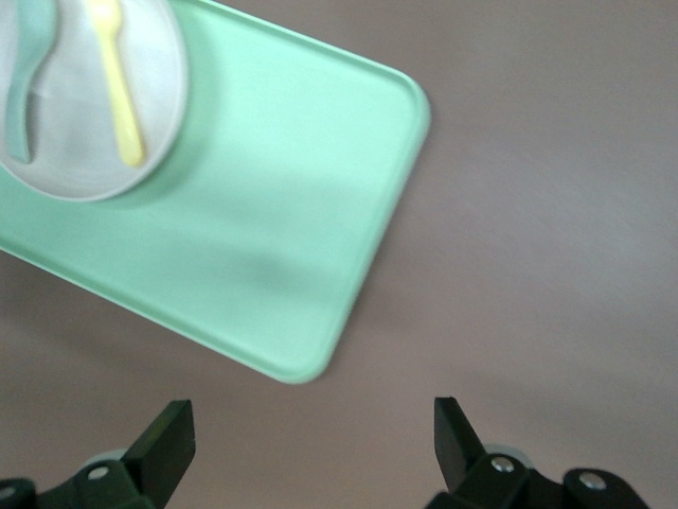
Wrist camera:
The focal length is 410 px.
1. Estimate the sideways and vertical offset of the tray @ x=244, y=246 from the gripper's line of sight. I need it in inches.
left: 2.7; up: 1.8
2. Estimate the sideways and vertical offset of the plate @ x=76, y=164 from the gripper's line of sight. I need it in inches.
left: 8.6; up: 4.6
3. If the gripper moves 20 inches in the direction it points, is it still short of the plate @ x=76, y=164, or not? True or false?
False.
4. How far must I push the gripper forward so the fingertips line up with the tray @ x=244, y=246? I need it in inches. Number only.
7.5
